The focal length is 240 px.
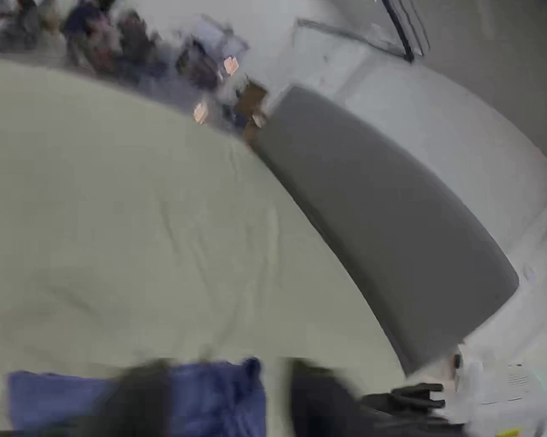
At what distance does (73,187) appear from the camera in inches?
12.53

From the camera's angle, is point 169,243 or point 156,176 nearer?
point 169,243

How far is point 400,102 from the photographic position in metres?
6.208

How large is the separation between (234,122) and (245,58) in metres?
2.583

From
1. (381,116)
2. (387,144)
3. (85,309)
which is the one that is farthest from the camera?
(381,116)

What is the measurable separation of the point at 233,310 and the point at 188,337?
0.105 metres

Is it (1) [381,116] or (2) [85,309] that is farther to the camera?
(1) [381,116]

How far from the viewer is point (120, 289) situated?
256mm

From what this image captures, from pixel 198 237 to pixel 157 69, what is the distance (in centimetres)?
583.1

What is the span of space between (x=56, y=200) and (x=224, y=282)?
32.4 centimetres

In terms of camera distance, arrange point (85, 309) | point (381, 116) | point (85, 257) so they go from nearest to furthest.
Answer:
point (85, 309) → point (85, 257) → point (381, 116)

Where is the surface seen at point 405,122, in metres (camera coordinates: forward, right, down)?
(6.086, 3.873, -2.846)

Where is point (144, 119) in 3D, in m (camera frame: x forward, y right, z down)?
(0.783, -0.468, -0.403)

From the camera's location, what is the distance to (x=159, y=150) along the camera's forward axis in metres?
0.644

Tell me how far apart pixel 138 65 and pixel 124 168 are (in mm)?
4040

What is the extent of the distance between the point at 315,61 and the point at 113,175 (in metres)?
8.728

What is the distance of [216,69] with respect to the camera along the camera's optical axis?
6.073 m

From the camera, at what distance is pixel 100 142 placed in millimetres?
474

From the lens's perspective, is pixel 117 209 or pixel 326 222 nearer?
pixel 117 209

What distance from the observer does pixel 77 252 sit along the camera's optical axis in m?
0.244

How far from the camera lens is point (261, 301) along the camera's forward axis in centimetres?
43.4

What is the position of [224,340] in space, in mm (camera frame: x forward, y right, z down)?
(309, -66, 177)

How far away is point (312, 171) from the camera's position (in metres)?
1.125
